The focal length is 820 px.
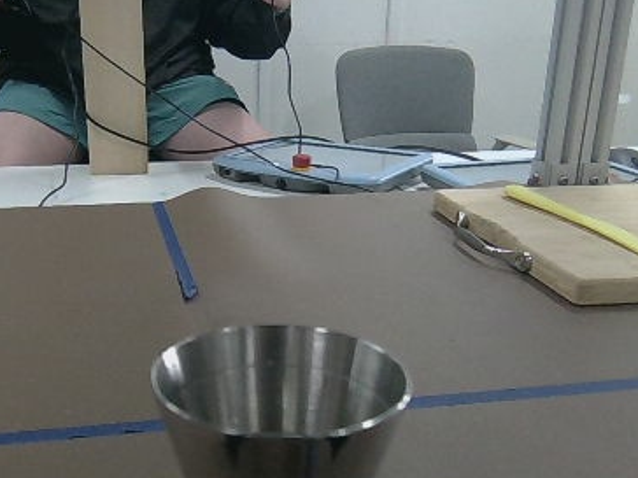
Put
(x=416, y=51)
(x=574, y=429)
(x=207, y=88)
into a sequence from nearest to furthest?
(x=574, y=429) → (x=207, y=88) → (x=416, y=51)

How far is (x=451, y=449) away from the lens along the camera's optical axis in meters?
0.351

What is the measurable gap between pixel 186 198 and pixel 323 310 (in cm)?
27.4

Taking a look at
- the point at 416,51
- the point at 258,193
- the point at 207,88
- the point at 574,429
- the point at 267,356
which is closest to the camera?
the point at 267,356

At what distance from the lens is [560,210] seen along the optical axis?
0.653 metres

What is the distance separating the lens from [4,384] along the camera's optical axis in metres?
0.389

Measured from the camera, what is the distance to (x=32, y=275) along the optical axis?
0.541 meters

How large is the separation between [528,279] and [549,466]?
0.787ft

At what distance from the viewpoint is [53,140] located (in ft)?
4.968

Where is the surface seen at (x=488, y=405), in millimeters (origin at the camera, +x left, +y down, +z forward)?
(-80, 79, 391)

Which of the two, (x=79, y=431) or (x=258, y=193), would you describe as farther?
(x=258, y=193)

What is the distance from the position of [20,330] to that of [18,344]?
0.80 inches

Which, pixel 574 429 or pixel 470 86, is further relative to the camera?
pixel 470 86

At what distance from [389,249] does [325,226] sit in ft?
0.240

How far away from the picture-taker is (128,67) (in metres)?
1.280

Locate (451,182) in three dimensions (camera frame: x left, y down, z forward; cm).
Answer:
(-18.6, -7.8, 119.3)

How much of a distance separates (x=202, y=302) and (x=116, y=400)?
136 mm

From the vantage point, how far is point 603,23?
771 millimetres

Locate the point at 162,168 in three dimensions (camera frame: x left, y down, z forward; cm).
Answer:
(26.5, -11.9, 137.5)

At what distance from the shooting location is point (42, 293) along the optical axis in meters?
0.510

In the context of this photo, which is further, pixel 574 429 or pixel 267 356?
pixel 574 429

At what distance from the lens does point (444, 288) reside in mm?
544

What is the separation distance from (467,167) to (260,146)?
1.141 feet
